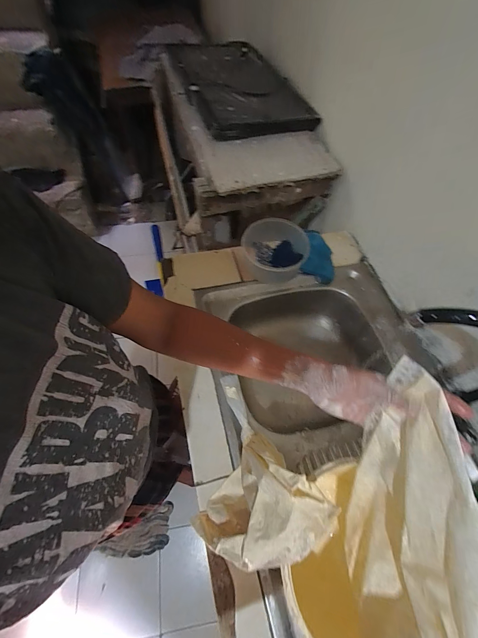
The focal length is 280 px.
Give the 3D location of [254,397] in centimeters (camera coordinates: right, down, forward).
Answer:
(4.1, 21.4, 77.7)

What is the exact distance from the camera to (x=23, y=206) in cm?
20.4

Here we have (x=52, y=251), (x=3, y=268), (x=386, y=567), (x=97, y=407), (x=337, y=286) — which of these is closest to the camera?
(x=3, y=268)

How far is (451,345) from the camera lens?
1.997ft

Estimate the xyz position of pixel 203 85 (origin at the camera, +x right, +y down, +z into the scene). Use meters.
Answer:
(-0.112, -0.743, 0.902)

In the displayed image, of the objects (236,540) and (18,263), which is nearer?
(18,263)

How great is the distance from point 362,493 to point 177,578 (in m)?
1.162

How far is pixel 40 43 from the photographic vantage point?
5.189ft

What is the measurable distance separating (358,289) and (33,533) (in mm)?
780

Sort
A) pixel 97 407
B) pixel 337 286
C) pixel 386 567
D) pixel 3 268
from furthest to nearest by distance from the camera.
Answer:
pixel 337 286
pixel 386 567
pixel 97 407
pixel 3 268

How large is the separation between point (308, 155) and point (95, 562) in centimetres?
164.7

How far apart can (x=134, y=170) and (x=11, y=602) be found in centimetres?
253.6

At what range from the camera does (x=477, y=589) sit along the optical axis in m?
0.202

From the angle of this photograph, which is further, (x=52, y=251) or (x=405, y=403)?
(x=405, y=403)

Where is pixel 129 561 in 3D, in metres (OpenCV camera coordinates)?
(-0.436, 0.965, 1.132)

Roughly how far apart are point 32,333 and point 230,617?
50.6 cm

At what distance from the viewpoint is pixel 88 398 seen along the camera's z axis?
0.840 feet

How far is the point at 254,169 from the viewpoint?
793mm

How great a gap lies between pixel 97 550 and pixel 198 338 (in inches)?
49.56

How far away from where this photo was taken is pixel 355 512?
14.36 inches

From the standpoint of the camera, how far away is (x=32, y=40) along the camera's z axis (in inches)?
61.17

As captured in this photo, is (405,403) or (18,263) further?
(405,403)

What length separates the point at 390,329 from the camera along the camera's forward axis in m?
0.732
